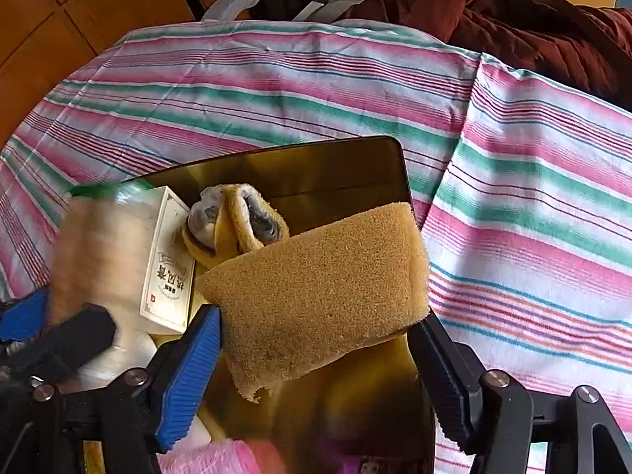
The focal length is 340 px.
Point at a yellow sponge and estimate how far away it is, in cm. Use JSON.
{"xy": [316, 295], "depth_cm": 10.8}
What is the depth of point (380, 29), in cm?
36.7
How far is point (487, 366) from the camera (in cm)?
16.3
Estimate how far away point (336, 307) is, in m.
0.10
